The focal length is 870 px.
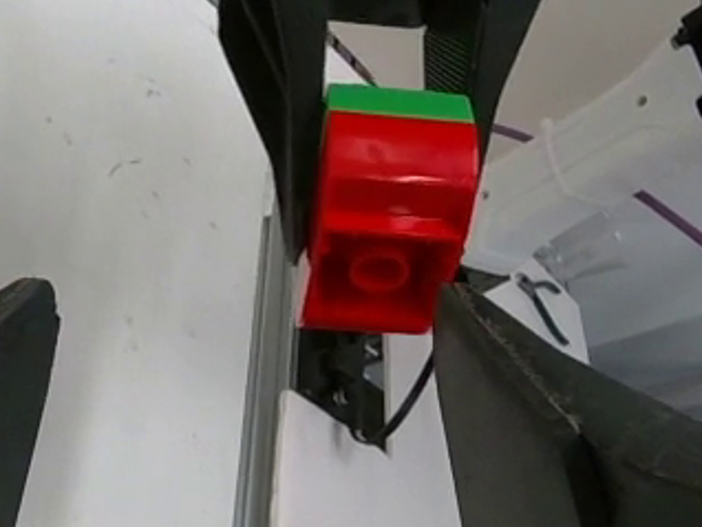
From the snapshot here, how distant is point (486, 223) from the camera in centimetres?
58.1

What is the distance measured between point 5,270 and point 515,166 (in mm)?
317

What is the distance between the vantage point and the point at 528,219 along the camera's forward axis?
0.562 m

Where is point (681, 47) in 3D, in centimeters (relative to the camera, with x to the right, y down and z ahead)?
(17.7, -11.7, 47.7)

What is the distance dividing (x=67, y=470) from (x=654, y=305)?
109.4 centimetres

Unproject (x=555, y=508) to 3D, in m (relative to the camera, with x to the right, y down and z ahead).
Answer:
(0.020, 0.024, 0.089)

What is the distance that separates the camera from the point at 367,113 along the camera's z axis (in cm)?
18.6

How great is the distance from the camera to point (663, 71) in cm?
48.4

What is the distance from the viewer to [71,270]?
1.614 feet

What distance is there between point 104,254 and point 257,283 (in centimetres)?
14.6

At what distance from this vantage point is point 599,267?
1226 mm

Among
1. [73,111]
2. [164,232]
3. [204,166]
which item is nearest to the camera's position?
[73,111]

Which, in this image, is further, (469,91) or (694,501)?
(469,91)

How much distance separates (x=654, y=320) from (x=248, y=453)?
994 millimetres

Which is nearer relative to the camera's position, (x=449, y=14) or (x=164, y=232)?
(x=449, y=14)

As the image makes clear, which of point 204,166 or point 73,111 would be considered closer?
point 73,111

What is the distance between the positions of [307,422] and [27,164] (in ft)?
0.879

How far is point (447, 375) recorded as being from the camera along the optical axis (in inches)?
5.53

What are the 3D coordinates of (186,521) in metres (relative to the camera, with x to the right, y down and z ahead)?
(-0.095, 0.148, 0.503)

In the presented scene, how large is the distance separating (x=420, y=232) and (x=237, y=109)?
21.25 inches

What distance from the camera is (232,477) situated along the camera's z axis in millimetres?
548

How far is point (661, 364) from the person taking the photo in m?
2.776

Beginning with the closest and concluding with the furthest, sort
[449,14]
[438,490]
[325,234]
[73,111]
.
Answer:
[325,234], [449,14], [73,111], [438,490]
